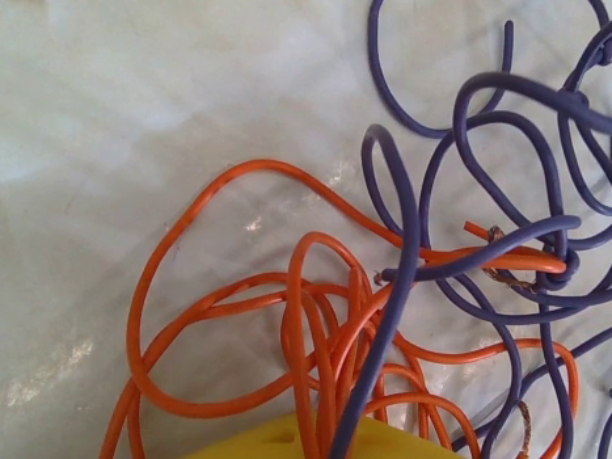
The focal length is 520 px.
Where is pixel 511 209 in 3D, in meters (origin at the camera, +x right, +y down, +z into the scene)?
(0.042, -0.004, 0.104)

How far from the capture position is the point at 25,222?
0.282 ft

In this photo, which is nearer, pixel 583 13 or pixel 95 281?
pixel 95 281

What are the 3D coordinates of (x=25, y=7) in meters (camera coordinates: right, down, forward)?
(-0.047, -0.037, 0.089)

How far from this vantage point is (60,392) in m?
0.085

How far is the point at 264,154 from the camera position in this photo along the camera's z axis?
97 mm

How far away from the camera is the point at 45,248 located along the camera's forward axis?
0.283ft

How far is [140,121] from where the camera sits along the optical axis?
9.2 centimetres

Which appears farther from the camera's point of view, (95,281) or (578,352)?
(578,352)

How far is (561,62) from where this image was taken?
11.6cm

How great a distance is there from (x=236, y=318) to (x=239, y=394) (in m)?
0.014

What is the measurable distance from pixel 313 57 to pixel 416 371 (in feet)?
0.211

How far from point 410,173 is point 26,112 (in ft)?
0.231

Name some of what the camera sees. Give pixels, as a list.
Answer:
- orange cable [214,312]
- purple cable [526,155]

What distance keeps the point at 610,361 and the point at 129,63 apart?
0.387 feet

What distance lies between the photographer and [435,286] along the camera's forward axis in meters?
0.103

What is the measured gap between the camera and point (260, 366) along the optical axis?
0.306 feet
